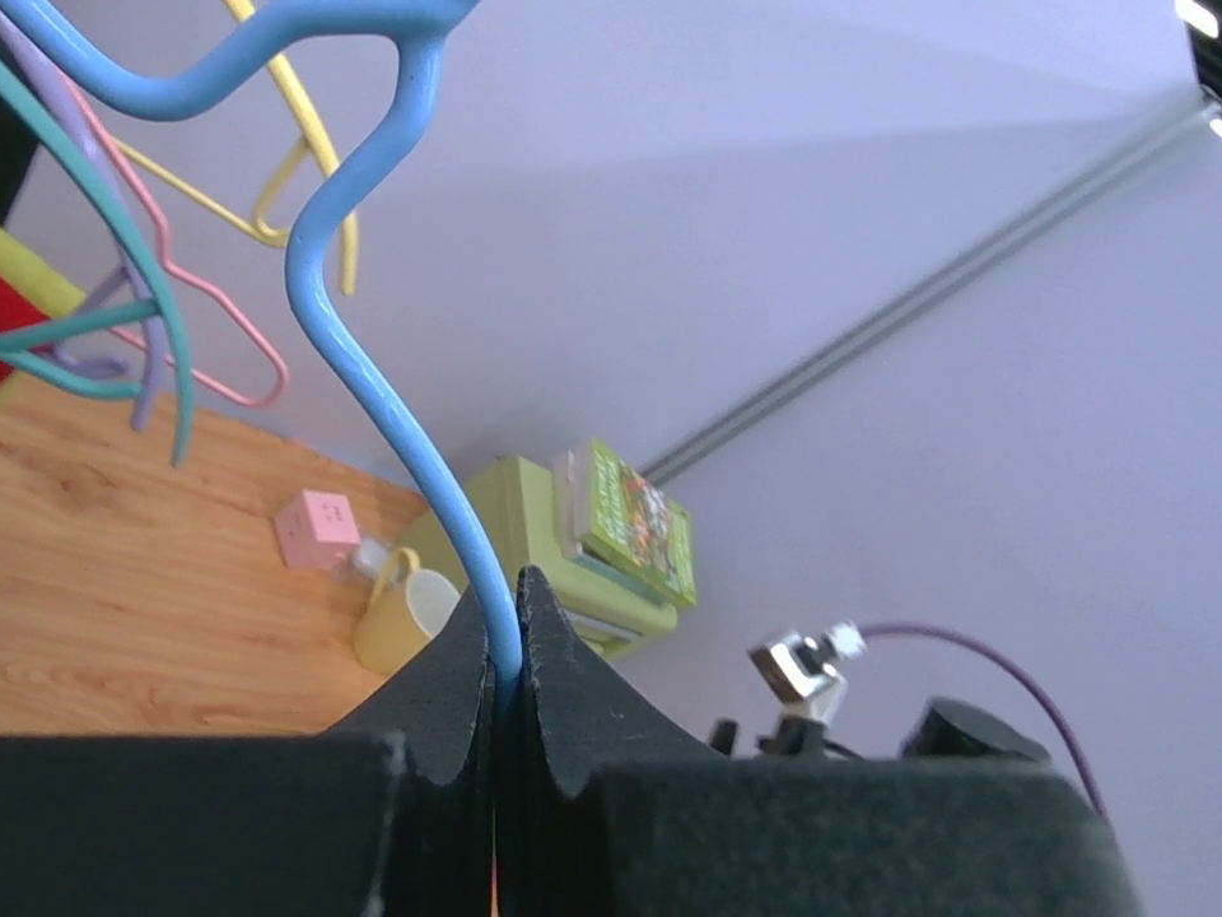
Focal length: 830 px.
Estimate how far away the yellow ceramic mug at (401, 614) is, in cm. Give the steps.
Real size ≈ 11.9 cm
Edge pixels: (369, 667), (429, 570)
Size in the image = √((429 - 369)² + (667 - 570)²) = 114 px
Distance from the camera = focal length · real size / size in the image = 830 · 11.9 / 114 = 86.6 cm
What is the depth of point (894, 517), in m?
0.942
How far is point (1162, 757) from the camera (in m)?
0.715
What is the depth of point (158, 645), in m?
0.700
